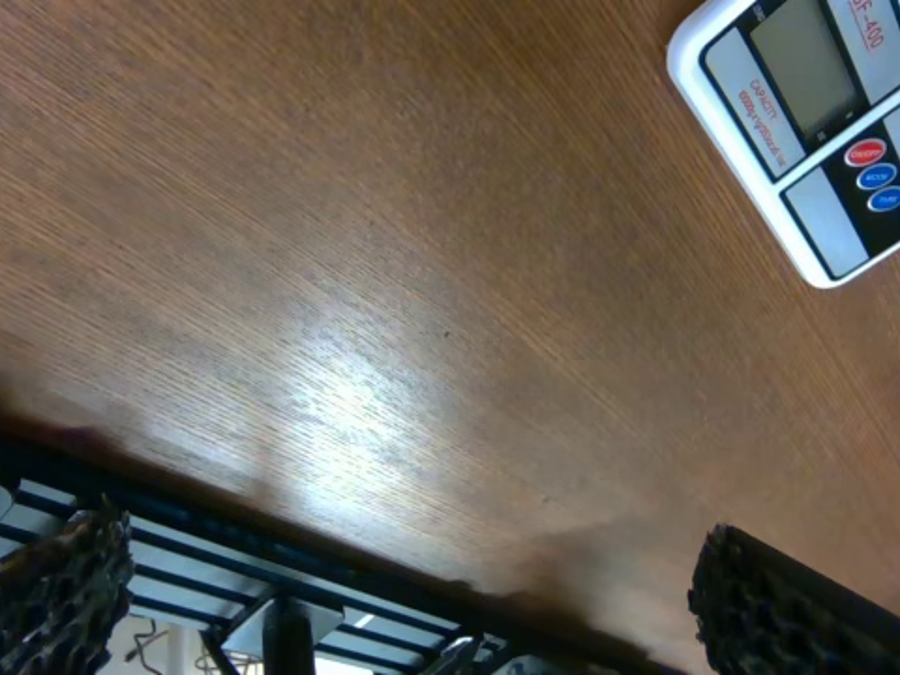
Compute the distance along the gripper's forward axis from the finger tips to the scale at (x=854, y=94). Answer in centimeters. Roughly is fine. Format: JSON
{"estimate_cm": 16}
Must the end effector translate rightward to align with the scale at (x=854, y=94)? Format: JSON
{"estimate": true}
